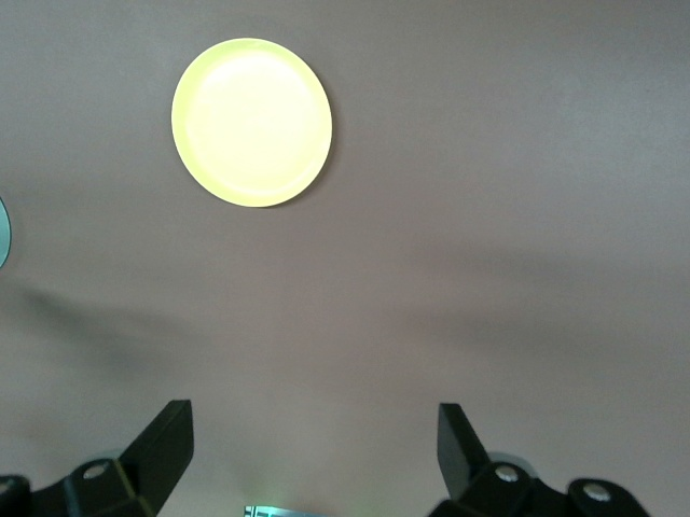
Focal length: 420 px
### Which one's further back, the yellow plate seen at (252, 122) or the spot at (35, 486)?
the spot at (35, 486)

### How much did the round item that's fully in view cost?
I can't tell from a photo.

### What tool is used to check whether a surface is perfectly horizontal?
A spirit level

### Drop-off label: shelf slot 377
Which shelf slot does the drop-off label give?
Slot 377

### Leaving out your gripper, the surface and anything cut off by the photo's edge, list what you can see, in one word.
Plate

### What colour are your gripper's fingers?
My gripper's fingers are black.

